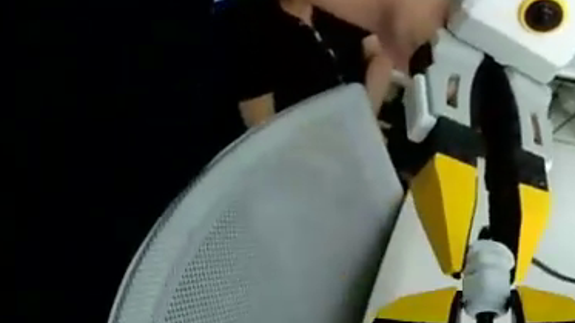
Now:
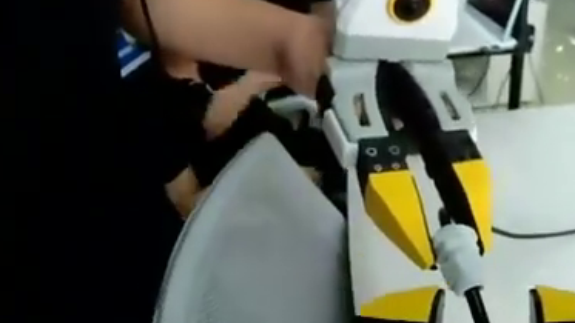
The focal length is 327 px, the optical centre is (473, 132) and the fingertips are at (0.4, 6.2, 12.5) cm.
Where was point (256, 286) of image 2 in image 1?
[288, 223]
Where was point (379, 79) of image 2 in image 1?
[479, 73]
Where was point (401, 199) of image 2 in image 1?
[457, 191]
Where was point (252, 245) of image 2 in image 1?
[301, 182]
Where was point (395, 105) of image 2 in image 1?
[482, 109]
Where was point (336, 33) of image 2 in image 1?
[458, 10]
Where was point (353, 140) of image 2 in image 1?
[434, 114]
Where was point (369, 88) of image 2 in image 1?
[467, 75]
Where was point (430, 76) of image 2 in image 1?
[527, 93]
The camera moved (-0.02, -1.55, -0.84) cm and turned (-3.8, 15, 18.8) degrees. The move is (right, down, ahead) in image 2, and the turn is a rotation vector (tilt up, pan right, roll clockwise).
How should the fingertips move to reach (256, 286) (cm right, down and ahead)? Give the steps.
Match in image 1: (288, 223)
Lens distortion: too large to triangulate
Estimated depth ≈ 22.8 cm
Right of the camera ≈ -20.0 cm
Down from the camera ≈ 14.3 cm
From the fingertips = (right, down, depth) - fingertips = (-20.0, 14.3, 22.8) - (0.4, 6.2, 12.5) = (-20.4, 8.1, 10.3) cm
Would closing now pinch that exact spot? no
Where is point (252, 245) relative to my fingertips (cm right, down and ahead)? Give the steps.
Match in image 1: (301, 182)
Lens distortion: too large to triangulate
Estimated depth ≈ 24.6 cm
Right of the camera ≈ -21.1 cm
Down from the camera ≈ 10.8 cm
From the fingertips = (right, down, depth) - fingertips = (-21.1, 10.8, 24.6) - (0.4, 6.2, 12.5) = (-21.5, 4.6, 12.1) cm
Would closing now pinch that exact spot? no
